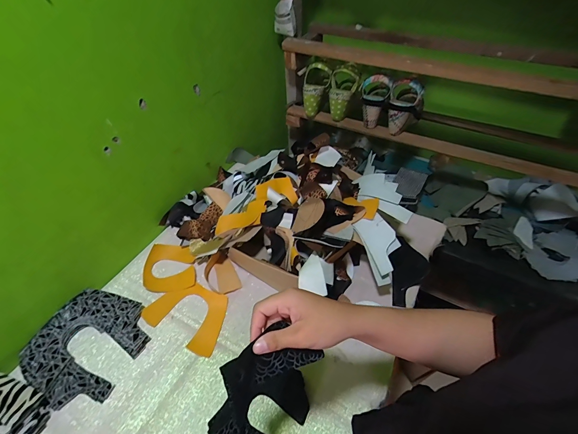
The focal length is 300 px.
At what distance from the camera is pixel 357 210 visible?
0.627m

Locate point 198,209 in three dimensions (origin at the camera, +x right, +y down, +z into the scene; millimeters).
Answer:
(-230, -19, 770)

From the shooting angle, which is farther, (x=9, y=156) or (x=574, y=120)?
(x=574, y=120)

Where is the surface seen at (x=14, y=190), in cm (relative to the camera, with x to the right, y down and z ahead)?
(-42.8, -4.1, 47.3)

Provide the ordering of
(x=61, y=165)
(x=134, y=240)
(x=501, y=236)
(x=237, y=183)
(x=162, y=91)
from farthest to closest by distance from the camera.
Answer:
(x=501, y=236)
(x=237, y=183)
(x=134, y=240)
(x=162, y=91)
(x=61, y=165)

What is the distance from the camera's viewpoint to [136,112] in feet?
1.980

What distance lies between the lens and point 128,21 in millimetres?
538

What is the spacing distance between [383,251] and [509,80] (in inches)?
17.83

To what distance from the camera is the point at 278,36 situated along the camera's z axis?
0.909 m

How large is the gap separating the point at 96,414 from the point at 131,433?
72 mm

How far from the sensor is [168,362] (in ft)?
1.858

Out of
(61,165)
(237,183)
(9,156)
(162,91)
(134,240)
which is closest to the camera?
(9,156)

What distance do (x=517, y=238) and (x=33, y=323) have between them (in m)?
1.193

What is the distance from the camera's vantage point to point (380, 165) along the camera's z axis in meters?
1.042

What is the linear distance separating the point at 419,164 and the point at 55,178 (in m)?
1.148

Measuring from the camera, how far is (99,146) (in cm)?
56.1

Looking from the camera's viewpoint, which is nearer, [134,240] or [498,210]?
[134,240]

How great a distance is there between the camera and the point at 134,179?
2.124ft

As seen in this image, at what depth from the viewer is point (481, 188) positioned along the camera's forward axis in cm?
96.9

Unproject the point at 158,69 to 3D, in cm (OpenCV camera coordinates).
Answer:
(-26.8, -30.4, 62.5)

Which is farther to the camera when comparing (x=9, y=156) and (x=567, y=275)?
(x=567, y=275)

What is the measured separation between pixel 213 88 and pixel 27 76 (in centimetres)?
40.6

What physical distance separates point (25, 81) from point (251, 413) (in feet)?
2.027
